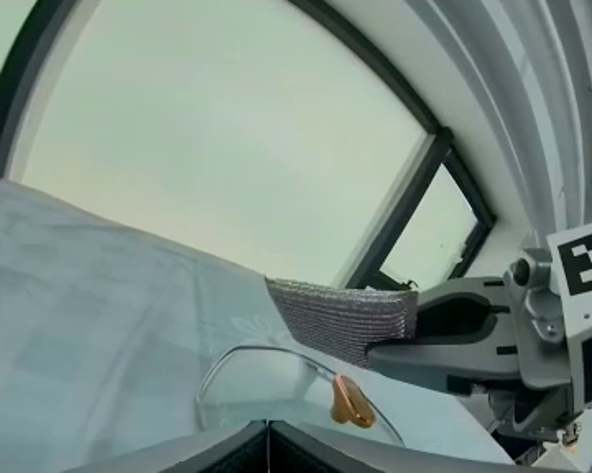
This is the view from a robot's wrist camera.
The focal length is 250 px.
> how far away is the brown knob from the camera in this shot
21.8 cm
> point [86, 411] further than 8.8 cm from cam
yes
